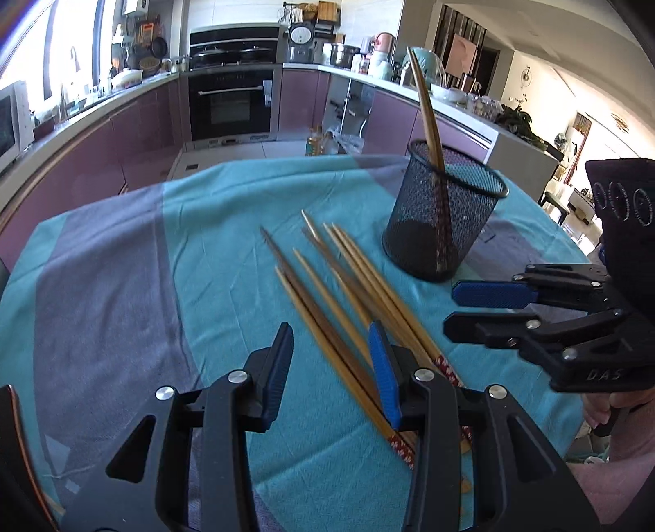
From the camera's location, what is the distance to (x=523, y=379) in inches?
5.66

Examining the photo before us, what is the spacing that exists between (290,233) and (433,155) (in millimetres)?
141

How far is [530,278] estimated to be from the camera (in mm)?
126

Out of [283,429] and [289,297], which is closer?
[283,429]

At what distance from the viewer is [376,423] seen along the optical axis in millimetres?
120

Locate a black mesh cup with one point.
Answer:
(442, 221)

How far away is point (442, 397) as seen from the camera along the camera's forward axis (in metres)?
0.062

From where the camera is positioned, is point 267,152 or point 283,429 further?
point 267,152

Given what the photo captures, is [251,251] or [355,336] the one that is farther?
[251,251]

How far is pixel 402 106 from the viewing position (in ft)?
3.199

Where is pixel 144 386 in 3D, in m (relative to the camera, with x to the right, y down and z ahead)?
(-0.119, 0.078, 0.114)

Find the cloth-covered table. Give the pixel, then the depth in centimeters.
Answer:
[123, 254], 17.0 centimeters

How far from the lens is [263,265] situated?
0.626ft

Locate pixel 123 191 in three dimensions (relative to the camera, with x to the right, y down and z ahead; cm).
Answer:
(-87.6, -30.6, 76.4)

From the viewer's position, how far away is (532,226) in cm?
31.4

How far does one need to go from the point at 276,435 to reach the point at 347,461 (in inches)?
1.63

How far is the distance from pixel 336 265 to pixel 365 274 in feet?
0.080

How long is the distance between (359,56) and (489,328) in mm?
2099

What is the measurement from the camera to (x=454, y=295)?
0.481 ft
